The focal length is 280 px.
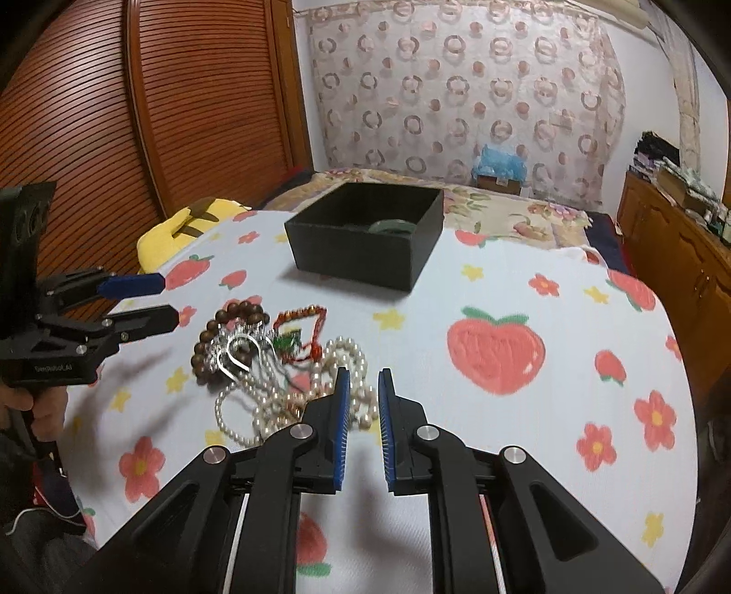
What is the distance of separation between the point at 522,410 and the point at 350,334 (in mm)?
140

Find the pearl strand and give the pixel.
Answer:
(292, 396)

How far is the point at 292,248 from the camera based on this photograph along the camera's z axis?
0.909 feet

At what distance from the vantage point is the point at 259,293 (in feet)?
0.905

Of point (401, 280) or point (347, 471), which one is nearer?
point (347, 471)

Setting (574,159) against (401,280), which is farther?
(574,159)

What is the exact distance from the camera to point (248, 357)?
20.1 cm

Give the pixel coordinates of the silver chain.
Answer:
(221, 353)

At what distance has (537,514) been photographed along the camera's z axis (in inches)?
1.65

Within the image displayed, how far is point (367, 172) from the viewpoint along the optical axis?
136.5 centimetres

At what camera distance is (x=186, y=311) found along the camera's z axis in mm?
268

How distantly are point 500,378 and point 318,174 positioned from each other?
1403mm

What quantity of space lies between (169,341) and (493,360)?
29.5 cm

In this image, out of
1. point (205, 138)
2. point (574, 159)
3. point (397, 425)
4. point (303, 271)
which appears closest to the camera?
point (397, 425)

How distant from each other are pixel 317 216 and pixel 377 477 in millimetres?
265

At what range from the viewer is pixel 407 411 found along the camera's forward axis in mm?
91

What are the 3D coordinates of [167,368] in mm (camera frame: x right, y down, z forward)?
(-181, 55, 210)

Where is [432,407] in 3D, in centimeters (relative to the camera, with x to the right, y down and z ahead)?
(4.3, 6.3, 16.7)

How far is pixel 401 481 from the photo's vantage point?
6.4cm
